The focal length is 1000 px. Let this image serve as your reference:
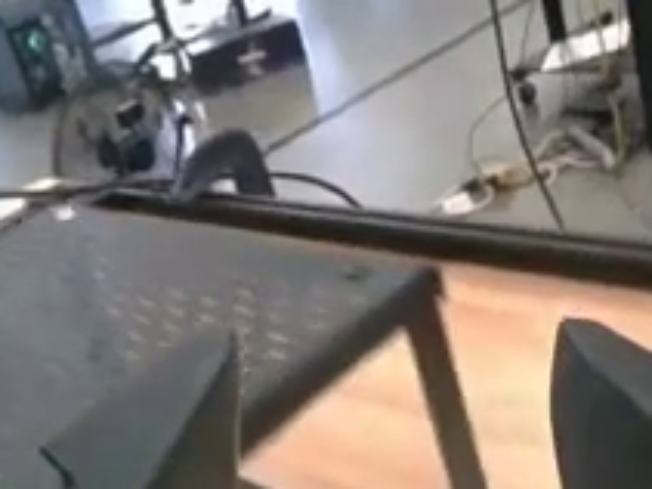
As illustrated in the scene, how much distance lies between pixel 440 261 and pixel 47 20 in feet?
14.538

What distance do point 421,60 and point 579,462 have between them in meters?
3.930

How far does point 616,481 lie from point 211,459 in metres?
0.036

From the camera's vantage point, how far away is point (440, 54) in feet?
13.057

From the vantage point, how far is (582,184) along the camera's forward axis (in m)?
2.594

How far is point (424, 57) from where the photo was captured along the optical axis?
3982 mm

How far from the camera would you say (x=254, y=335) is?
291 mm

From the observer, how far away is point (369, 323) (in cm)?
28.6

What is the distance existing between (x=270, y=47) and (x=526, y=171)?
197.4 centimetres

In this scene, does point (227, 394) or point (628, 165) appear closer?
point (227, 394)

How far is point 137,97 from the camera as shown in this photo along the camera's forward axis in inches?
119.60

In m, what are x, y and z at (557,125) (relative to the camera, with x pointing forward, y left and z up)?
(2.965, -0.684, 0.354)

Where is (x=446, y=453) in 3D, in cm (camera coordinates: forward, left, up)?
(32.9, -3.9, -6.7)

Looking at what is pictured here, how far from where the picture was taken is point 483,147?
118.41 inches

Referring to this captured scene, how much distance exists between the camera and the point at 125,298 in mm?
340

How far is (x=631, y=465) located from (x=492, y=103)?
330.2cm

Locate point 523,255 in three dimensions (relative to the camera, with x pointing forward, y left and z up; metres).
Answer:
(0.565, -0.111, -0.006)

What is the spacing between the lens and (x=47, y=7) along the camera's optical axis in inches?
184.62

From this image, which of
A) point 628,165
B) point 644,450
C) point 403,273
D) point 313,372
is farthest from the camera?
point 628,165

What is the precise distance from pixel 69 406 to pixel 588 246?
334 millimetres

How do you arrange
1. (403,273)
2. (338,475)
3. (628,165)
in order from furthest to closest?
(628,165) > (338,475) > (403,273)

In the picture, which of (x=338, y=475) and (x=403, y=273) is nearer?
(x=403, y=273)
